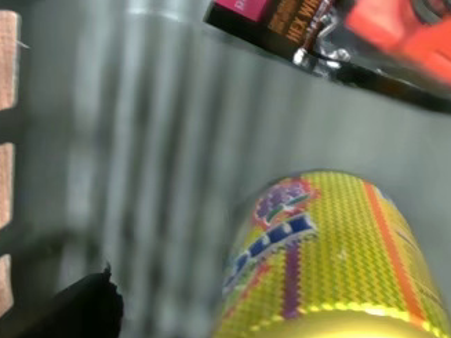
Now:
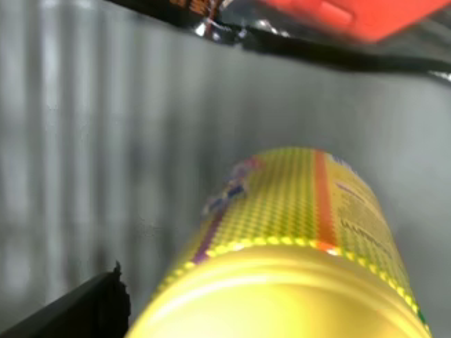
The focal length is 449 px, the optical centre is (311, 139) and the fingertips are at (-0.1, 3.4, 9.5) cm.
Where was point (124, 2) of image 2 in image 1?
[223, 25]
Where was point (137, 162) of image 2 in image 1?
[206, 179]
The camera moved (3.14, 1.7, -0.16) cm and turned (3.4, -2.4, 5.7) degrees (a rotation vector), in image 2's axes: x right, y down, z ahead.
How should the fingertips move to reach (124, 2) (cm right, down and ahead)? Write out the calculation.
Same point in image 1: (223, 25)
Lens distortion: small
With the camera's turn undone = (223, 25) rotated by (-3.4, 2.4, -5.7) degrees = (234, 62)
Disparity in x = 234 − 124 = 110 px
Pixels from centre = 234 − 311 = -77 px
Depth = (focal length × move right − pixels from centre × move ahead) ÷ disparity = (449 × 3.14 − (-77) × (-0.16)) ÷ 110 = (1409.86 − 12.32) ÷ 110 = 1397.54 ÷ 110 = 12.7 cm
Right of the camera = (x − centre x) × depth ÷ focal length = (124 − 311) × 12.7 ÷ 449 = -5.3 cm
Down from the camera = (y − centre y) × depth ÷ focal length = (2 − 139) × 12.7 ÷ 449 = -3.9 cm
From the fingertips = (right, down, depth) − fingertips = (-5.3, -3.9, 12.7) − (-0.1, 3.4, 9.5) = (-5.2, -7.3, 3.2) cm
Is that point where the fingertips would close? no
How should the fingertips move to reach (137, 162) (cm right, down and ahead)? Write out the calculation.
Same point in image 1: (206, 179)
Lens distortion: small
With the camera's turn undone = (206, 179) rotated by (-3.4, 2.4, -5.7) degrees = (231, 215)
Disparity in x = 231 − 137 = 94 px
Pixels from centre = 231 − 311 = -80 px
Depth = (focal length × move right − pixels from centre × move ahead) ÷ disparity = (449 × 3.14 − (-80) × (-0.16)) ÷ 94 = (1409.86 − 12.8) ÷ 94 = 1397.06 ÷ 94 = 14.9 cm
Right of the camera = (x − centre x) × depth ÷ focal length = (137 − 311) × 14.9 ÷ 449 = -5.8 cm
Down from the camera = (y − centre y) × depth ÷ focal length = (162 − 139) × 14.9 ÷ 449 = 0.8 cm
From the fingertips = (right, down, depth) − fingertips = (-5.8, 0.8, 14.9) − (-0.1, 3.4, 9.5) = (-5.7, -2.6, 5.4) cm
Is that point where the fingertips would close? no
